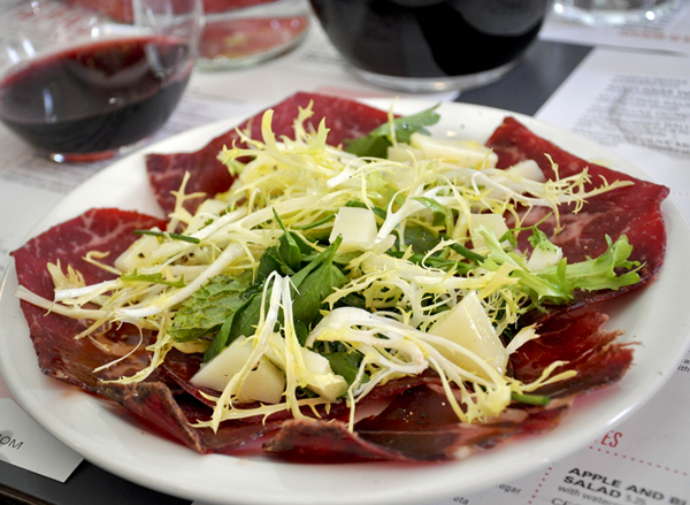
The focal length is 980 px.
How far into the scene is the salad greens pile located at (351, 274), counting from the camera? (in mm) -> 362 millimeters
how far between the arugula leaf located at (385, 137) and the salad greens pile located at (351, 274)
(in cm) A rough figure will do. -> 9 centimeters
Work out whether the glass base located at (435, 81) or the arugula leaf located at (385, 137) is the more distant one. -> the glass base
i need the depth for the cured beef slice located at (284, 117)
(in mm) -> 456 millimeters
